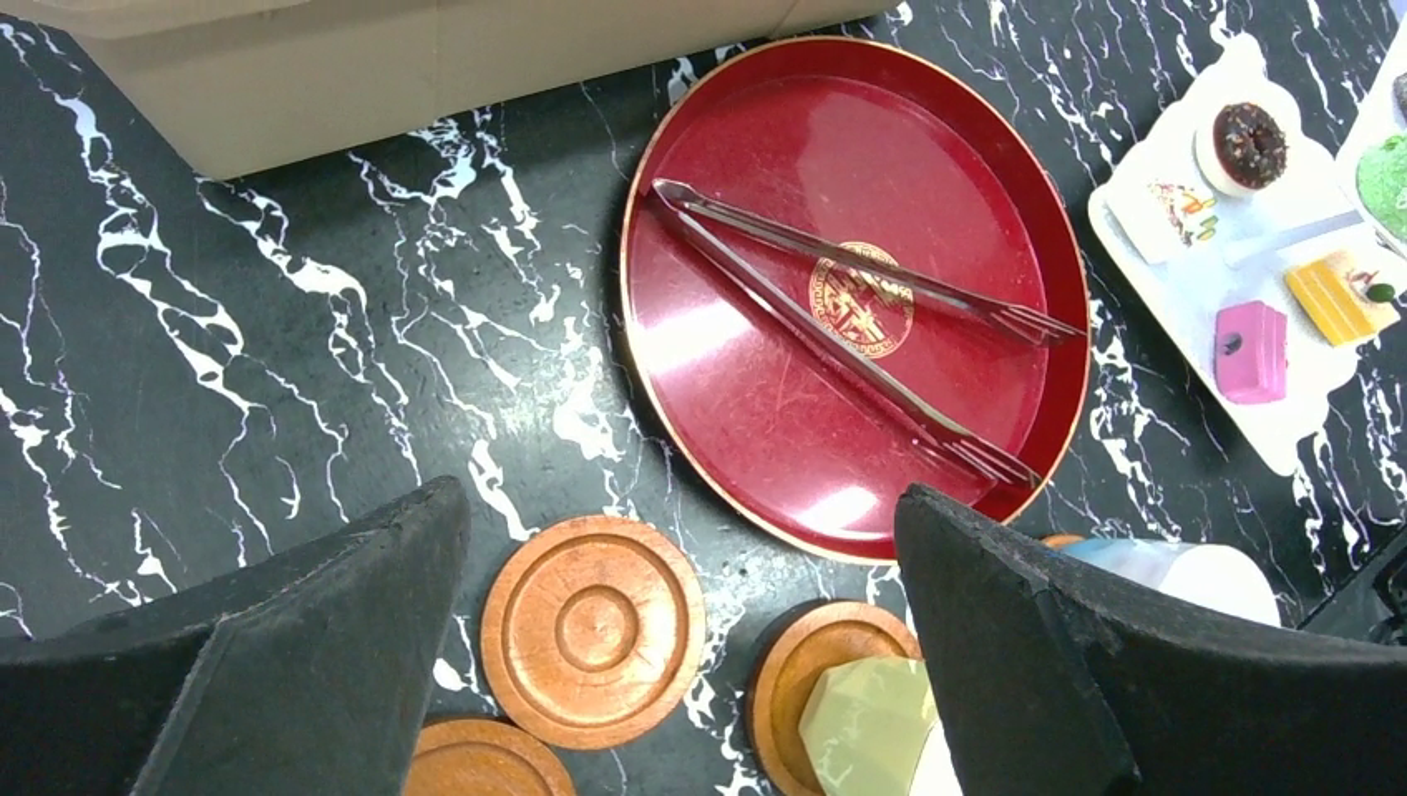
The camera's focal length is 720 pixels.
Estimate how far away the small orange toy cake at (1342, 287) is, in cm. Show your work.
Actual size ≈ 6.5 cm
Edges: (1323, 259), (1373, 333)
Apparent size = √((1373 − 1323)² + (333 − 259)²) = 89 px
Distance = focal length × actual size ÷ apparent size = 720 × 6.5 ÷ 89 = 52.6 cm
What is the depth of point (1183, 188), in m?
0.465
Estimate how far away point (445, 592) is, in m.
0.136
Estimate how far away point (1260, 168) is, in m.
0.507
